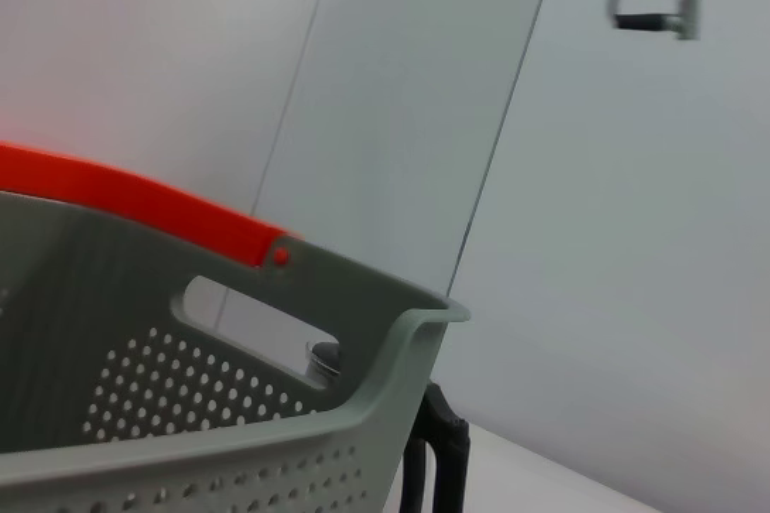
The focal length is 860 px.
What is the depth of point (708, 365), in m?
0.862
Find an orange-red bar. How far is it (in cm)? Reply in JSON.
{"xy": [141, 205], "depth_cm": 46.7}
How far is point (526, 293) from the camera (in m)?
0.933
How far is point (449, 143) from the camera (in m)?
0.852
